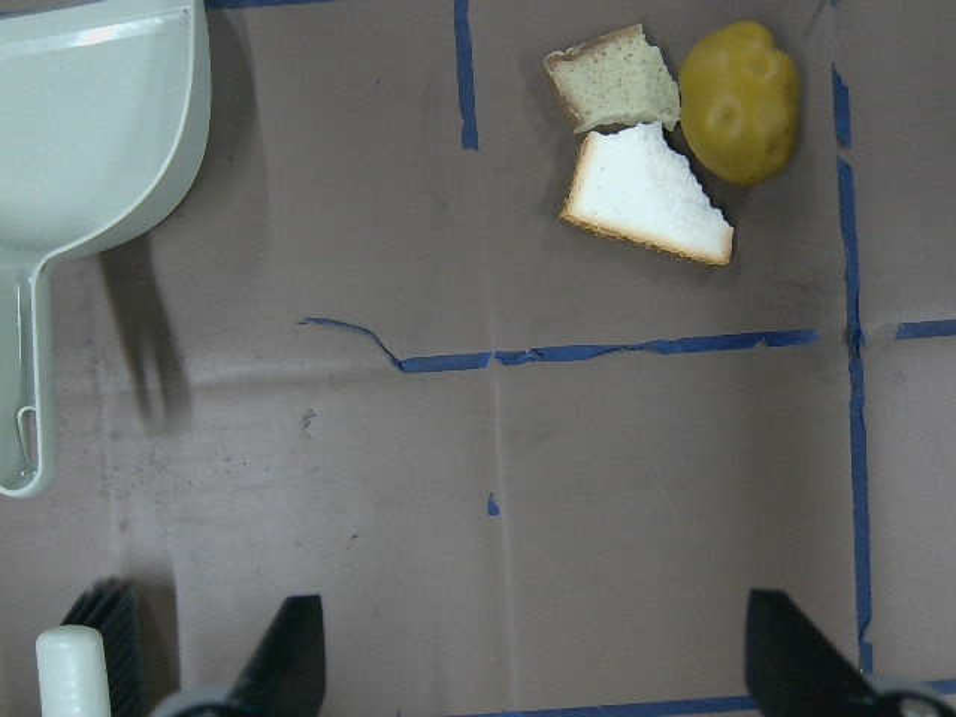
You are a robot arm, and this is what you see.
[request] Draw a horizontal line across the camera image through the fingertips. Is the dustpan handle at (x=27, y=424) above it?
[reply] yes
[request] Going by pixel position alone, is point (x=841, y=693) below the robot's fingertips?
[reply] yes
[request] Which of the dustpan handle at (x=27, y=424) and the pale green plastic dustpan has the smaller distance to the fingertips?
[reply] dustpan handle
